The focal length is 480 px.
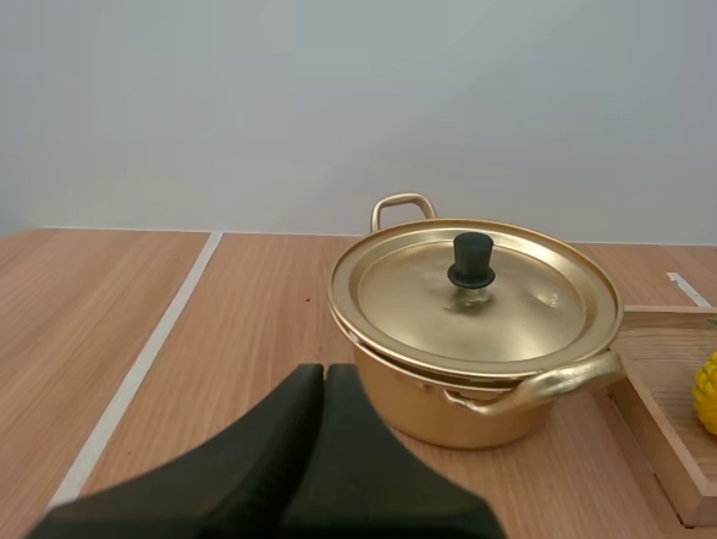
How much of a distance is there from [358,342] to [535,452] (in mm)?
127

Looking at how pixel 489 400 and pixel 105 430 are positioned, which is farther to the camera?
pixel 105 430

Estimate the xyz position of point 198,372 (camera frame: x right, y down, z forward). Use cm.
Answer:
(-10.9, 7.0, 32.9)

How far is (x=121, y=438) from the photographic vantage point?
282 mm

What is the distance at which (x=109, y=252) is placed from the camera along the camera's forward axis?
0.467 meters

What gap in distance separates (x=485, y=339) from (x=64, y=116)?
432 millimetres

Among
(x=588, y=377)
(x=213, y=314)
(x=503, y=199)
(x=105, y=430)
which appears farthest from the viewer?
(x=503, y=199)

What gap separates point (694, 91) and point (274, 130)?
0.388 metres

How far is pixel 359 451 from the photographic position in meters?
0.074

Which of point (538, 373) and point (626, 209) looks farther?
point (626, 209)

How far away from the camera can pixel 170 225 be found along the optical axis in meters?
0.503

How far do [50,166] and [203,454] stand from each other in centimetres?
50.2

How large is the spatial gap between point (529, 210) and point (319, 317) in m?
0.251

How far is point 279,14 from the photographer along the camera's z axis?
0.393 metres

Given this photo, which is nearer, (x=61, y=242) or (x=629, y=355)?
(x=629, y=355)

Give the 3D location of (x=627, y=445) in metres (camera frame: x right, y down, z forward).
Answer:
(0.161, 0.105, 0.276)

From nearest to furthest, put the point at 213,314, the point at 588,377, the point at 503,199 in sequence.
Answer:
the point at 588,377 → the point at 213,314 → the point at 503,199

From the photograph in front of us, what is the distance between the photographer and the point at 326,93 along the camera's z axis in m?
0.427

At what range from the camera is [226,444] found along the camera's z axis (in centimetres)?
7.8

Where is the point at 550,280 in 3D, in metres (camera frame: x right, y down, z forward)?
(0.122, 0.007, 0.296)

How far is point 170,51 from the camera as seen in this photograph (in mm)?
412

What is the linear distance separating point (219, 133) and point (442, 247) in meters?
0.250

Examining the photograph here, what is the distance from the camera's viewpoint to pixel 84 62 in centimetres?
41.9
